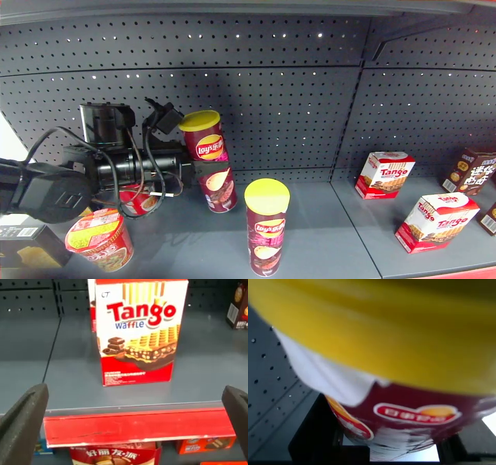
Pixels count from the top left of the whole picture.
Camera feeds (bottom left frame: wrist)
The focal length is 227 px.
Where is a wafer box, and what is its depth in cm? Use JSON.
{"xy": [138, 324], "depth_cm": 26.1}
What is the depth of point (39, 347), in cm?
38.7
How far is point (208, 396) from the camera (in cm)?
29.7
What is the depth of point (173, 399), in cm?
29.4
